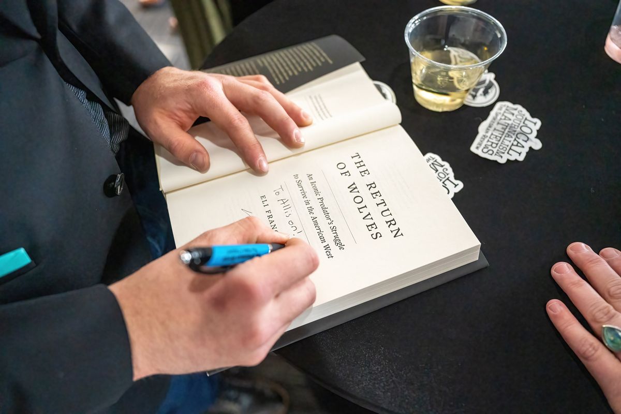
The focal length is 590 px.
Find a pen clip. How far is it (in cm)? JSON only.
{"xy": [208, 268], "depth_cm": 41.8}
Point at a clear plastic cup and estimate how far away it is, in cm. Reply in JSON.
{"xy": [451, 53], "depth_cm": 64.0}
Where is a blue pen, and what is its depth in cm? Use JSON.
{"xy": [223, 256], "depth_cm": 40.1}
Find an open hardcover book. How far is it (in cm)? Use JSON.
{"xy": [335, 201], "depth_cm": 52.3}
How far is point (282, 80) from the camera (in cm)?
64.5
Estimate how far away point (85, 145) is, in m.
0.525
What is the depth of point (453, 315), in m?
0.476
